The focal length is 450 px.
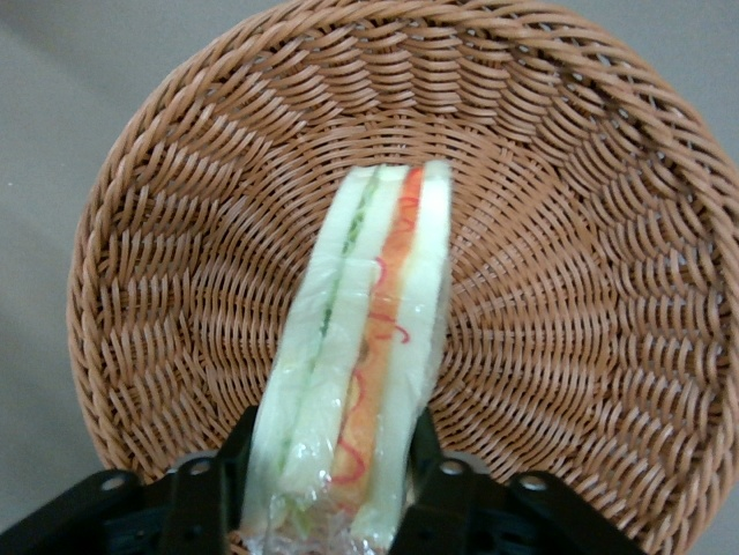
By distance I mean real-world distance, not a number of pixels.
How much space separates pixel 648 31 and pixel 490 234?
119 mm

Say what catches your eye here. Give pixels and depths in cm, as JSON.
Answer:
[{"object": "sandwich", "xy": [357, 359], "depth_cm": 13.9}]

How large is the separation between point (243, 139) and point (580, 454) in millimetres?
227

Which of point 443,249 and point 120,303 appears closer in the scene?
point 443,249

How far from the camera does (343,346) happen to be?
142 mm

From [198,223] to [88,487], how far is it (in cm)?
14.6

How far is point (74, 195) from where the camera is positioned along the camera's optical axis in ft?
0.820

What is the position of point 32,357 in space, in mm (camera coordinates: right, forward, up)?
(-206, 269, -45)

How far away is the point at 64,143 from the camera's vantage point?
0.246 meters

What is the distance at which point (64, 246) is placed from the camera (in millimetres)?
256

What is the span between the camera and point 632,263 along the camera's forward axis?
20.4 centimetres

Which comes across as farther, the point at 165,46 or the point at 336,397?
the point at 165,46

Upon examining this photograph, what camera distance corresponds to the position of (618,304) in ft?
0.716

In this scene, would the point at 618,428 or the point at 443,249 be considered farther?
the point at 618,428

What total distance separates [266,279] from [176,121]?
8.4cm

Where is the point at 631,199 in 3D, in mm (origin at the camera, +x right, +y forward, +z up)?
(109, 187, 35)

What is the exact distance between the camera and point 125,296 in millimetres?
214

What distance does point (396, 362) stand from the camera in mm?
140
